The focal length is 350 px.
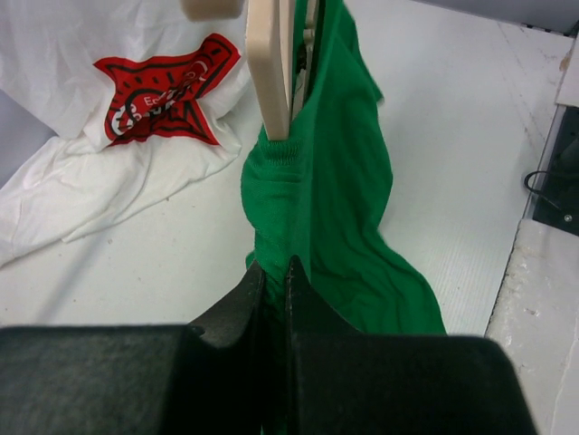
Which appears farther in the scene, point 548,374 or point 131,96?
point 131,96

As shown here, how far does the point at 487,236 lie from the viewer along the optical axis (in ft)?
1.59

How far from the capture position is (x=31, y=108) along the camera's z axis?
536 mm

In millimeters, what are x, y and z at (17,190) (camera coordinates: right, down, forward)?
(-451, -48, 566)

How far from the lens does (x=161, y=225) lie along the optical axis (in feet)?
1.80

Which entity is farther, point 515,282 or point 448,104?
point 448,104

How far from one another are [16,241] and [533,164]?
784 mm

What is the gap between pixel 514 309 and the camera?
442 mm

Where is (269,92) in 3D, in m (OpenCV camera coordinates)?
(-0.008, -0.038, 0.105)

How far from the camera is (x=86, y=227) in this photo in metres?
0.55

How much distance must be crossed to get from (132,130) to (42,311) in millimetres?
314

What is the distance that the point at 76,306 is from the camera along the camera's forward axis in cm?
51.7

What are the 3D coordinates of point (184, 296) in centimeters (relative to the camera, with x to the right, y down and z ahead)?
(-15.9, 11.0, 50.5)

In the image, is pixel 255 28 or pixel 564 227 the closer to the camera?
pixel 255 28

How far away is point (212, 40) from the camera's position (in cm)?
45.0

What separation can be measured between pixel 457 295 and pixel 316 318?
44.0 centimetres

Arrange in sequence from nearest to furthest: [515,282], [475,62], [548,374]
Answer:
[548,374]
[515,282]
[475,62]

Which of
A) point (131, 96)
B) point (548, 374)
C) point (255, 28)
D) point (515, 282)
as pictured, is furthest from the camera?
point (131, 96)

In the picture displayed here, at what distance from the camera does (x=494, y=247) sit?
47.8cm

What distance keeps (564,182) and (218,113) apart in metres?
0.51

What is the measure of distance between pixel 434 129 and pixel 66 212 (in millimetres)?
599

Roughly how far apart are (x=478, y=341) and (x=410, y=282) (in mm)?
453

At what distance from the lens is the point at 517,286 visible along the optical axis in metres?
0.45
